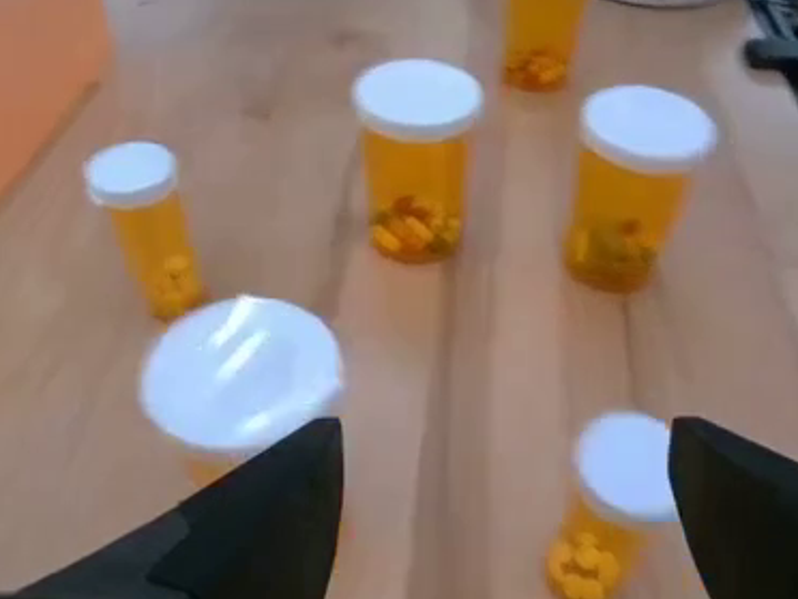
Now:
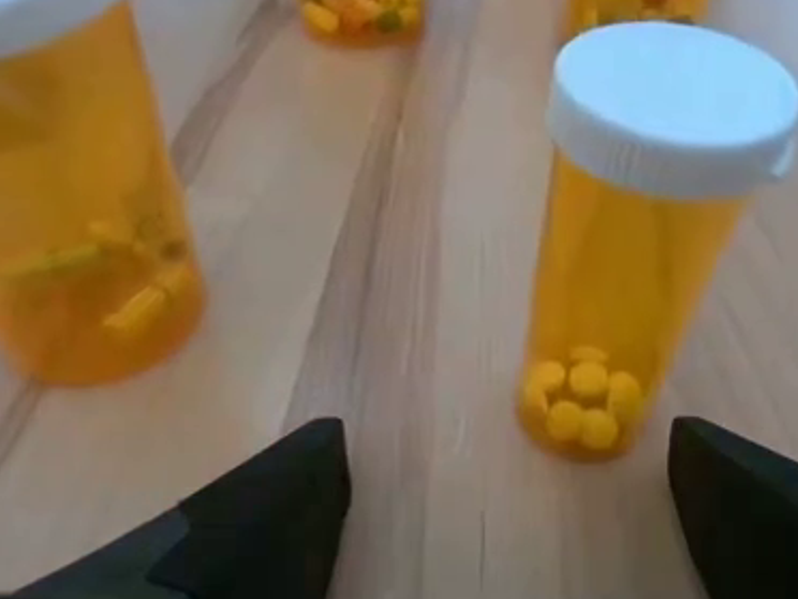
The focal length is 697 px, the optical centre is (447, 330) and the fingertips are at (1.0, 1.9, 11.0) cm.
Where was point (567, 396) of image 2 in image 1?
[574, 569]
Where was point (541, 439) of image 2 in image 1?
[560, 596]
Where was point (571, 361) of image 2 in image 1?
[577, 544]
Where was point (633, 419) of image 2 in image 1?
[612, 585]
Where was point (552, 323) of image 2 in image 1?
[566, 518]
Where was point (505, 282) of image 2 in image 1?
[532, 477]
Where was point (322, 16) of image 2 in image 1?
[388, 239]
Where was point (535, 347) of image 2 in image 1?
[556, 532]
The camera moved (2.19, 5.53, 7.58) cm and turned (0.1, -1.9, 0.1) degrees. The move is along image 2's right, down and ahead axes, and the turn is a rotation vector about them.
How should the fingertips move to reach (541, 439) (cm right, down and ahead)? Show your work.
Match in image 1: (560, 596)
Lens distortion: small
Corrected for the turn = (560, 596) rotated by (-0.1, 1.9, -0.1) degrees = (584, 599)
Disparity in y = 599 − 439 = 160 px
Pixels from centre = 599 − 330 = 269 px
Depth = (focal length × move down − pixels from centre × move ahead) ÷ disparity = (697 × 5.53 − 269 × 7.58) ÷ 160 = (3854.41 − 2039.02) ÷ 160 = 1815.39 ÷ 160 = 11.3 cm
Right of the camera = (x − centre x) × depth ÷ focal length = (541 − 447) × 11.3 ÷ 697 = 1.5 cm
Down from the camera = (y − centre y) × depth ÷ focal length = (439 − 330) × 11.3 ÷ 697 = 1.8 cm
From the fingertips = (right, down, depth) − fingertips = (1.5, 1.8, 11.3) − (1.0, 1.9, 11.0) = (0.5, -0.1, 0.3) cm
Between the fingers? yes
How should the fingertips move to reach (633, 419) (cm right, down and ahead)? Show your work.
Match in image 1: (612, 585)
Lens distortion: small
Corrected for the turn = (612, 585) rotated by (-0.1, 1.9, -0.1) degrees = (637, 588)
Disparity in y = 588 − 419 = 169 px
Pixels from centre = 588 − 330 = 258 px
Depth = (focal length × move down − pixels from centre × move ahead) ÷ disparity = (697 × 5.53 − 258 × 7.58) ÷ 169 = (3854.41 − 1955.64) ÷ 169 = 1898.77 ÷ 169 = 11.2 cm
Right of the camera = (x − centre x) × depth ÷ focal length = (633 − 447) × 11.2 ÷ 697 = 3.0 cm
Down from the camera = (y − centre y) × depth ÷ focal length = (419 − 330) × 11.2 ÷ 697 = 1.4 cm
From the fingertips = (right, down, depth) − fingertips = (3.0, 1.4, 11.2) − (1.0, 1.9, 11.0) = (2.0, -0.5, 0.2) cm
Between the fingers? yes
